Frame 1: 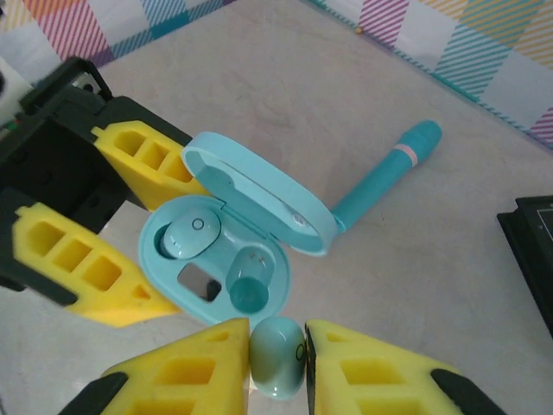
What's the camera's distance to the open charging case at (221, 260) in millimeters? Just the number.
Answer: 124
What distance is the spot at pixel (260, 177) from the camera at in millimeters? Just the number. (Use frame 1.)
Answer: 100
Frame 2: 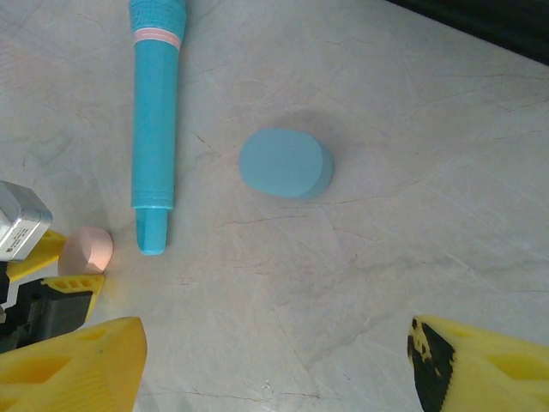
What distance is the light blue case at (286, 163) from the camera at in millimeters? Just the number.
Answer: 203
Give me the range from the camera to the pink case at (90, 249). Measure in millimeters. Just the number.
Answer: 298
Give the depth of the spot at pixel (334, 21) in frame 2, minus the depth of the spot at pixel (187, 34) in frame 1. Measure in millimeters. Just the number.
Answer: -404
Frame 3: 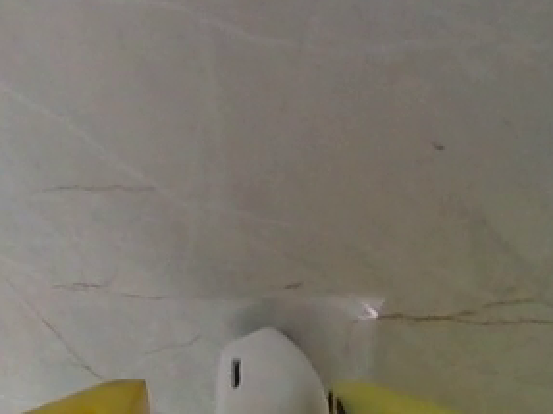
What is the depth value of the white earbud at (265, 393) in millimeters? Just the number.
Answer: 98
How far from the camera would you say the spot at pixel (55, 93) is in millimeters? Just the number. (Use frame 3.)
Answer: 104
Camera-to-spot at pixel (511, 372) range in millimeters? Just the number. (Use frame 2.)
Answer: 70
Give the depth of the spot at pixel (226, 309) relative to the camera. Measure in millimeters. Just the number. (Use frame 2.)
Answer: 243
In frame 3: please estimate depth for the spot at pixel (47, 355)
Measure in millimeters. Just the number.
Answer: 134
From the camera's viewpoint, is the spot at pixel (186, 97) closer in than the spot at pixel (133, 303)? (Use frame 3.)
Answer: yep
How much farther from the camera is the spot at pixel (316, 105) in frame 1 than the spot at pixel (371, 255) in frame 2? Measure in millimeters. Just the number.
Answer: 336
